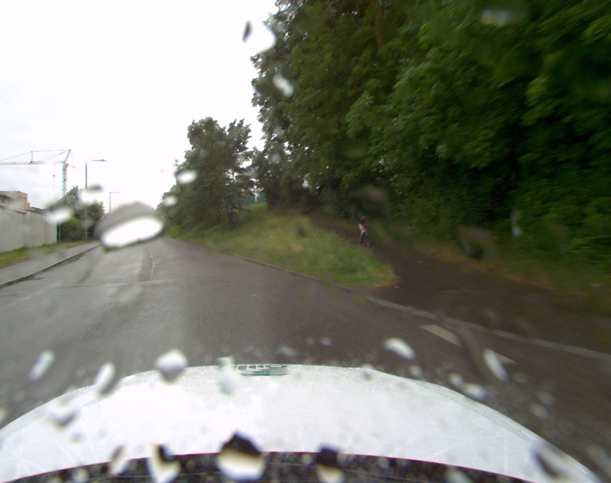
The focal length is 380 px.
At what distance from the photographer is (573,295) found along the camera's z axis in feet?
22.3

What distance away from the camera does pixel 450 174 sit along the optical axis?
12175mm

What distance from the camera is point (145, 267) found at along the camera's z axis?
12784 millimetres

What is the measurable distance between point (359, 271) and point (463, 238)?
445 centimetres

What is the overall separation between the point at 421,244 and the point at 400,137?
3.60 m

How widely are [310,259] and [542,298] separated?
6.10m

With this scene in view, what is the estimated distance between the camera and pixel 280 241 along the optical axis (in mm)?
15124

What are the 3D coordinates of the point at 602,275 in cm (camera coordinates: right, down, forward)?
(506, 55, 751)

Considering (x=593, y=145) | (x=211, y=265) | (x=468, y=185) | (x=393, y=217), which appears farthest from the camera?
(x=393, y=217)

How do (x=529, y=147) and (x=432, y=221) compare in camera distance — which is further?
(x=432, y=221)

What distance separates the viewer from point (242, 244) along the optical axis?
19067mm

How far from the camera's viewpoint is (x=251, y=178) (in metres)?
32.4

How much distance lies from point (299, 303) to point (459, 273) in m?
4.12

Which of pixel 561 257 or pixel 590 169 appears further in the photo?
pixel 561 257

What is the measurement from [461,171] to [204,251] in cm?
1267

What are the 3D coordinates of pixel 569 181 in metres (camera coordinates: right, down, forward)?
(5.12, -1.20, 8.35)

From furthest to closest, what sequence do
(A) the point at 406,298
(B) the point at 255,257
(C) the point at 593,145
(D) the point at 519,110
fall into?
1. (B) the point at 255,257
2. (D) the point at 519,110
3. (C) the point at 593,145
4. (A) the point at 406,298

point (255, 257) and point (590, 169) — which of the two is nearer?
point (590, 169)

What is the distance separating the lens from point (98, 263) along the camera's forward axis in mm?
15114

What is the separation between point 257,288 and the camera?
27.6 feet

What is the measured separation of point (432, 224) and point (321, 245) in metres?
3.83

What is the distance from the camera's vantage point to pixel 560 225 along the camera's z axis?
8709 mm

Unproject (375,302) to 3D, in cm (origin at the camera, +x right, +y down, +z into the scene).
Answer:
(115, 104, 696)
